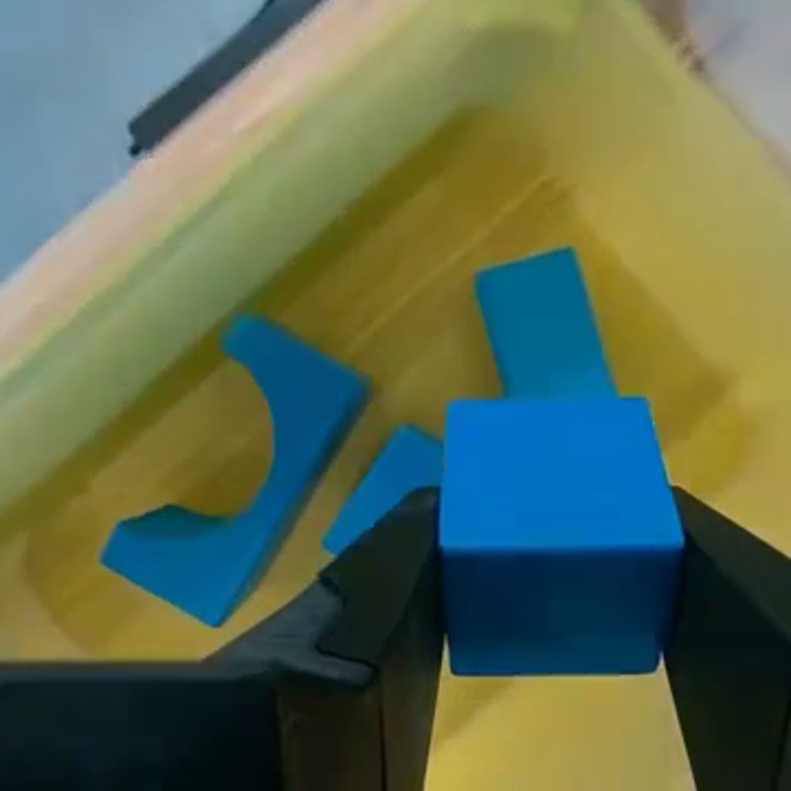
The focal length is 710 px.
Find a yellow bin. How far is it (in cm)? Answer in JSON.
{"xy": [515, 132], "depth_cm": 17.2}
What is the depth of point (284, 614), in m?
0.067
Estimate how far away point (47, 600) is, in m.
0.177
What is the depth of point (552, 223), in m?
0.178
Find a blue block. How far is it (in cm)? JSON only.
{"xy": [559, 519], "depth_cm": 8.7}
